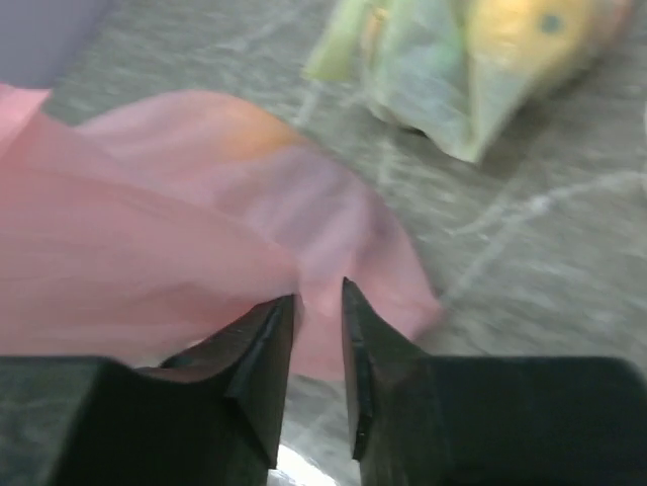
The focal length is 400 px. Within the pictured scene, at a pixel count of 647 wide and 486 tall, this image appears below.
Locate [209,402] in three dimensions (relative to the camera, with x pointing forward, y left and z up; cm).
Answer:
(5.5, 1.7, -2.2)

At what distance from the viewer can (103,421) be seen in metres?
0.04

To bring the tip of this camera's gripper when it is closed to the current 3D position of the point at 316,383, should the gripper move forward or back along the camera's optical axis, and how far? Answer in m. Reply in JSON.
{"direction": "forward", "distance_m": 0.187}

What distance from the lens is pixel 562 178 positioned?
34.5 centimetres

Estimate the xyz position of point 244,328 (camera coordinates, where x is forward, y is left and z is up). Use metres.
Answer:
(0.097, 0.021, -0.021)

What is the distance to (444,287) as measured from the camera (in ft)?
1.11

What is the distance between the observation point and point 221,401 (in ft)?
0.20

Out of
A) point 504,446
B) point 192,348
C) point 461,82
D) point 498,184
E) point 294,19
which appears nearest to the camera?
point 504,446

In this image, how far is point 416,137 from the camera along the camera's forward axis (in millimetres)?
404

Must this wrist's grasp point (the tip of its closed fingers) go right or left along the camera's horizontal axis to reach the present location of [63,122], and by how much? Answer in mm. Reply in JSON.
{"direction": "left", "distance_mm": 398}

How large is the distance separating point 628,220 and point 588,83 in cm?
14.4

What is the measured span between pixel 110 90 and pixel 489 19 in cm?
54.1

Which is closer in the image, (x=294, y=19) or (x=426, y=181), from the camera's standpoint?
(x=426, y=181)

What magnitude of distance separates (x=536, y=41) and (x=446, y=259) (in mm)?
177

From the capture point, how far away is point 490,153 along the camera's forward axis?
0.37 meters

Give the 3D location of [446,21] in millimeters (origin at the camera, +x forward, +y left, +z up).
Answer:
(307, -90, 170)

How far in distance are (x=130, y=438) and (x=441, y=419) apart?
1.22 inches

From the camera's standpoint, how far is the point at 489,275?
1.082 feet

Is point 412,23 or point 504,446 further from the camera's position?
point 412,23

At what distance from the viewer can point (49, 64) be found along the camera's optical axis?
0.64m

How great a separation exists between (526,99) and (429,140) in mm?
95

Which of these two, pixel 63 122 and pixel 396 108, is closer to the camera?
pixel 396 108

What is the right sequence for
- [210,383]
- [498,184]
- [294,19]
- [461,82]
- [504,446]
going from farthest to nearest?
1. [294,19]
2. [498,184]
3. [461,82]
4. [210,383]
5. [504,446]

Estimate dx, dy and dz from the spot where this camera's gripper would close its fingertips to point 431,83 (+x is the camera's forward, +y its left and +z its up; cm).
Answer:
(16.9, -8.6, 14.5)

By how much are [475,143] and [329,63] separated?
15.7 cm

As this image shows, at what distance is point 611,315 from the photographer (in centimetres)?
29.4

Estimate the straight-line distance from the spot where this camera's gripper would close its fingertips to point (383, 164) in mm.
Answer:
276
